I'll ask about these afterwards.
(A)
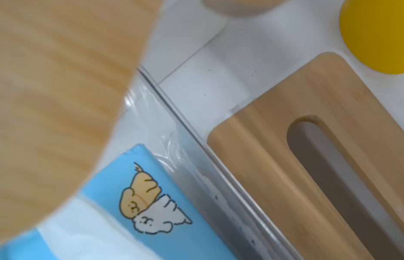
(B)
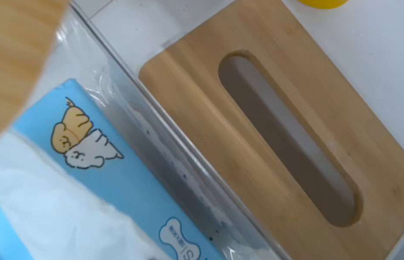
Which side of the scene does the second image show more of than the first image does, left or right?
right

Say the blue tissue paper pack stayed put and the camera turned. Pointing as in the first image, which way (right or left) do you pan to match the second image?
right

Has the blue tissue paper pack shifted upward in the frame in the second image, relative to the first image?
yes

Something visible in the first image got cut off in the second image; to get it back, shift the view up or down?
up

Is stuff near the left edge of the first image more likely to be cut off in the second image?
yes

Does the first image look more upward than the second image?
yes

